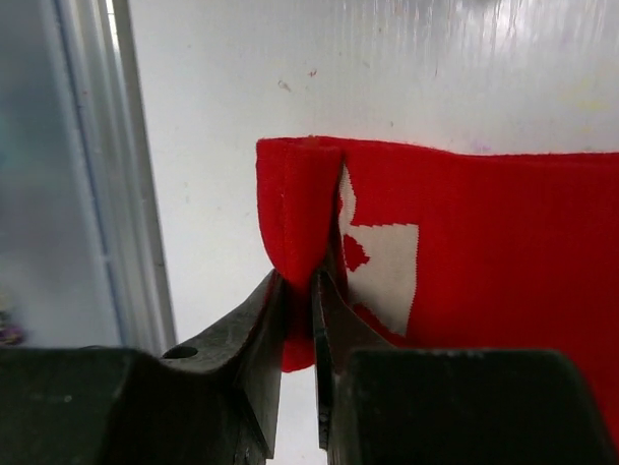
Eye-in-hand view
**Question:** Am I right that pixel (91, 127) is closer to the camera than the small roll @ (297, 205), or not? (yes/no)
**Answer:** no

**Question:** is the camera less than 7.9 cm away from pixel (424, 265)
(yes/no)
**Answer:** no

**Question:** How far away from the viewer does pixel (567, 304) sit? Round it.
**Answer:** 10 cm

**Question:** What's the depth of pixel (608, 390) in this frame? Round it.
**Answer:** 10 cm

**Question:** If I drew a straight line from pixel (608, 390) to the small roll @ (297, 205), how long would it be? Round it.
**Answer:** 10 cm

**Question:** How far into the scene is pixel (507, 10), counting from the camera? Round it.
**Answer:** 10 cm

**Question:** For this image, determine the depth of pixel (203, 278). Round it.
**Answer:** 23 cm

